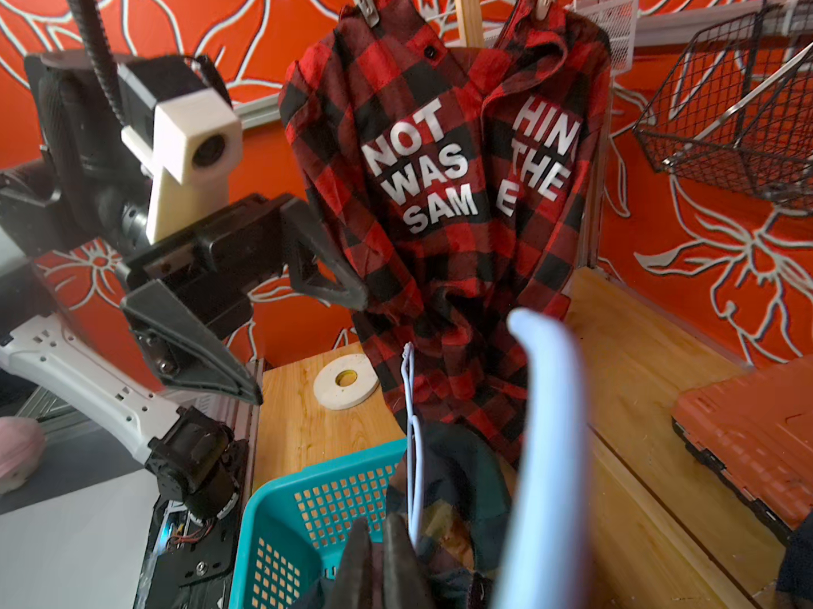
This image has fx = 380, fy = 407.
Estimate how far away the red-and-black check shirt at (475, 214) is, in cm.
47.1
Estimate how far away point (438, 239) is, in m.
0.52
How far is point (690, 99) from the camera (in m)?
0.53
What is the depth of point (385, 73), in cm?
39.9
